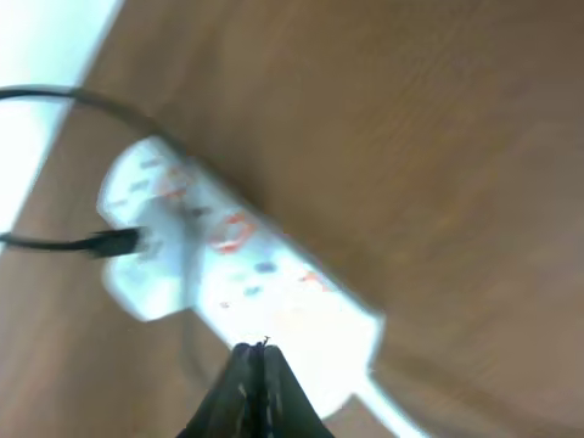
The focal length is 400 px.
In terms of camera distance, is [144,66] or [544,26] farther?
[144,66]

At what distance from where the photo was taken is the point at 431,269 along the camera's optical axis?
0.701 ft

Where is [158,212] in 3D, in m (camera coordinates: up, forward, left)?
(0.004, 0.241, 0.084)

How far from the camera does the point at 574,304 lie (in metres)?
0.19

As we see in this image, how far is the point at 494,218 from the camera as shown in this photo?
20.0cm

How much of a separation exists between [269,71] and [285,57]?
0.01 metres

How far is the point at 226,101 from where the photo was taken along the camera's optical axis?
0.26m

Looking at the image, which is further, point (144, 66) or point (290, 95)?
point (144, 66)

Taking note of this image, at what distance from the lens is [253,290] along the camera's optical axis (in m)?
0.23

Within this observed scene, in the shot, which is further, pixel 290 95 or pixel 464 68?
pixel 290 95

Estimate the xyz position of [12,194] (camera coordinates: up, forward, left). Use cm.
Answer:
(2.4, 35.9, 27.0)

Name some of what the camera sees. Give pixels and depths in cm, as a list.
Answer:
- socket [239, 280]: 23.6 cm

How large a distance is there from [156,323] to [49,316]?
0.15m

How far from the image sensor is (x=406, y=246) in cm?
21.9

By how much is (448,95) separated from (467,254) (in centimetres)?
8.1

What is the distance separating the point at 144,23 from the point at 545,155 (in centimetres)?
27.8

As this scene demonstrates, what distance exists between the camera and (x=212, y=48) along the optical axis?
0.27m

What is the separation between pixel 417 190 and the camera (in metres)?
0.21
